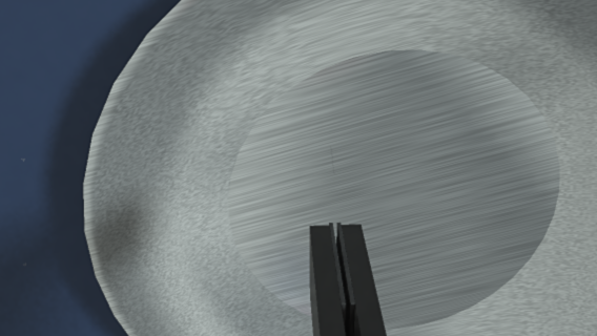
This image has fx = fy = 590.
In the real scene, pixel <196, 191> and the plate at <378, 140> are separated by 0.062 m, point to point.
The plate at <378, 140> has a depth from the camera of 0.193 m.
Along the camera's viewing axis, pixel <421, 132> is 0.193 m out.
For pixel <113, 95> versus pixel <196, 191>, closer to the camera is pixel <113, 95>.
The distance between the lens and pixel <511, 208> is 0.208 m.
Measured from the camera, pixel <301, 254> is 0.215 m away.
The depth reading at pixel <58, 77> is 0.184 m.
